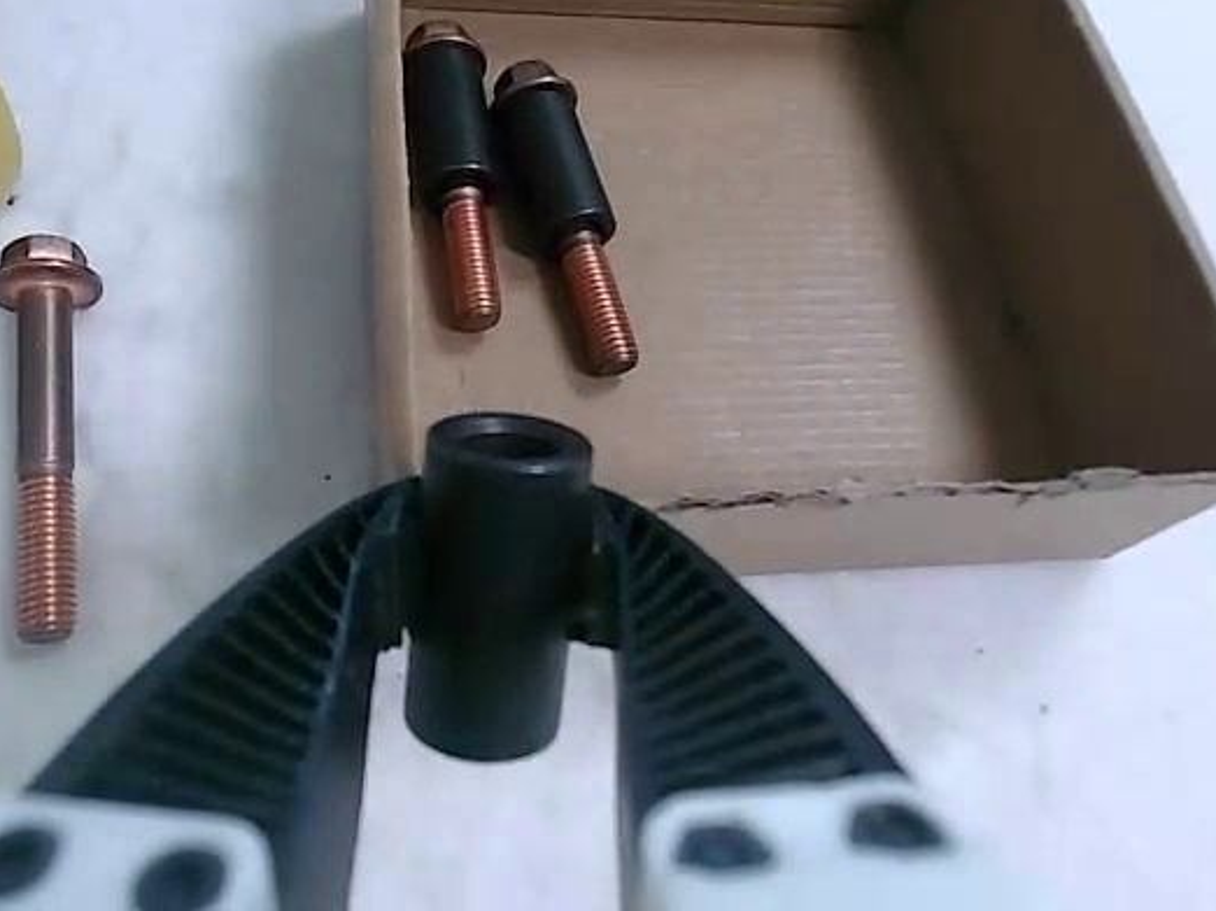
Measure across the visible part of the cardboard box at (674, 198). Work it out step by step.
Actual size ~ 15.0 cm
Endpoints: (373, 198), (1175, 198)
Apparent size = 1175 - 373 = 802 px
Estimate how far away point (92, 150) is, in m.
0.229
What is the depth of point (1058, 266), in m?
0.227
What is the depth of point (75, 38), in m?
0.244
